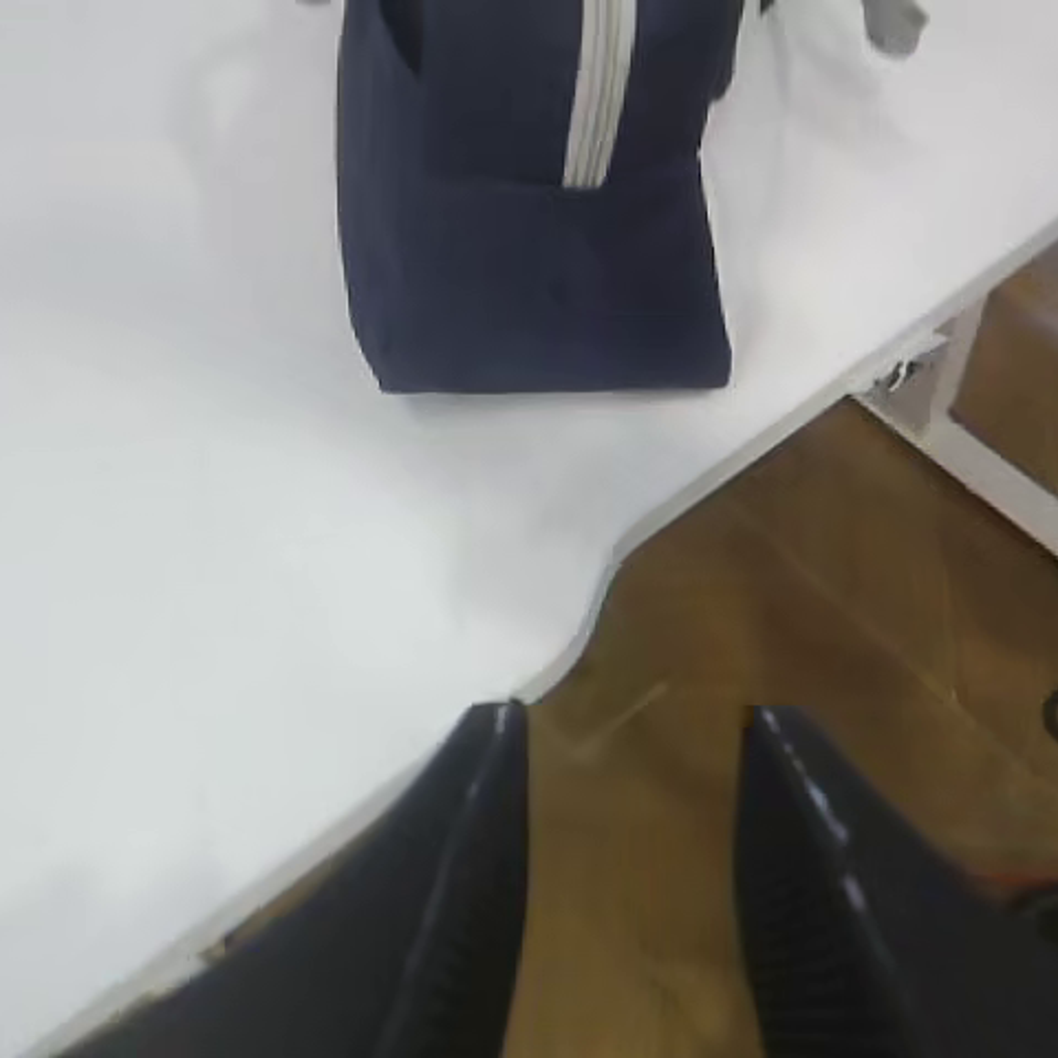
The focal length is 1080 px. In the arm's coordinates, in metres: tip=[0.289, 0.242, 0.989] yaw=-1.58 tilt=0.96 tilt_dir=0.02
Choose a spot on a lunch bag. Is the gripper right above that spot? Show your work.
Lunch bag: at (534, 243)
Where the gripper would land: (648, 1052)
Gap right in the picture ≈ -0.038 m
Gap up in the picture ≈ 0.253 m
Picture right, in the arm's axes = (cos(yaw), sin(yaw)) = (cos(-1.58), sin(-1.58)) = (-0.009, -1.000)
Picture up, in the arm's axes = (-sin(yaw), cos(yaw)) = (1.000, -0.009)
Move = gap right · picture right + gap up · picture up = -0.038 · (-0.009, -1.000) + 0.253 · (1.000, -0.009) = (0.253, 0.036) m
Target = tip + move = (0.289, 0.242) + (0.253, 0.036) = (0.542, 0.278) m
Length of the move = √(0.253² + 0.036²) = 0.256 m
Lined up (within 0.02 m)? 0.256 ≥ 0.02, so no
